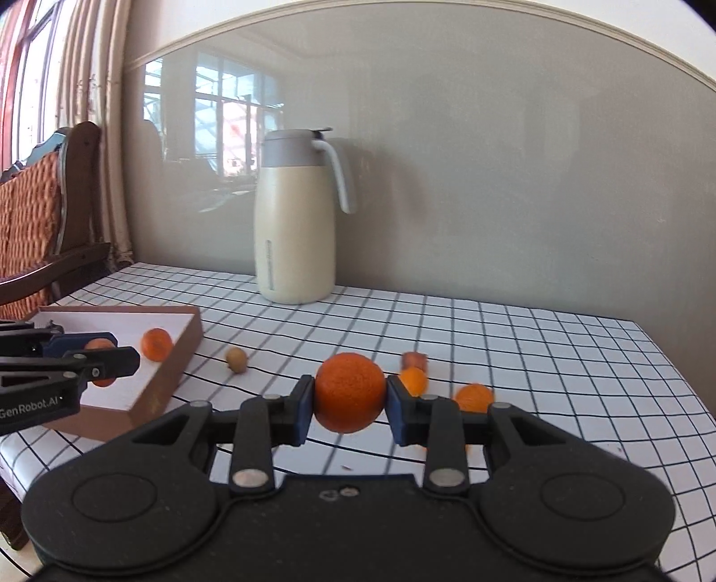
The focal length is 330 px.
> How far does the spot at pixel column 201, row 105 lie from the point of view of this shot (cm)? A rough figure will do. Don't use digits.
Fifty-nine centimetres
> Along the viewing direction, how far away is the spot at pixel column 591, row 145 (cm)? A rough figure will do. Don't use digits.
Forty-two centimetres
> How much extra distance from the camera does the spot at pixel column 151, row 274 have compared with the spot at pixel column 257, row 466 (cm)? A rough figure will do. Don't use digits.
Sixty-one centimetres
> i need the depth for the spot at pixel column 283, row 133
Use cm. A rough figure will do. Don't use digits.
Forty-four centimetres
